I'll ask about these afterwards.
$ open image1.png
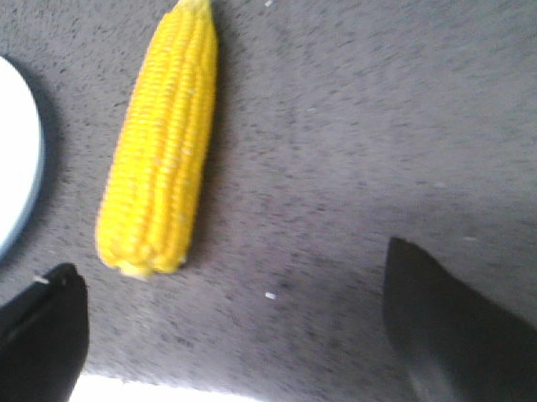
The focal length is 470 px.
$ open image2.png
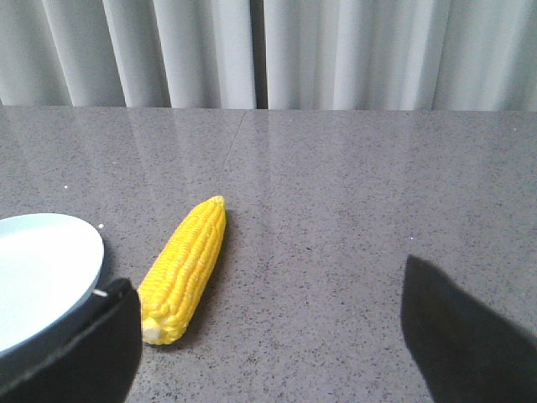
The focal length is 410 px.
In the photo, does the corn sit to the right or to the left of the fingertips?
Left.

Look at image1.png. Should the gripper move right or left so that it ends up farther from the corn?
Right.

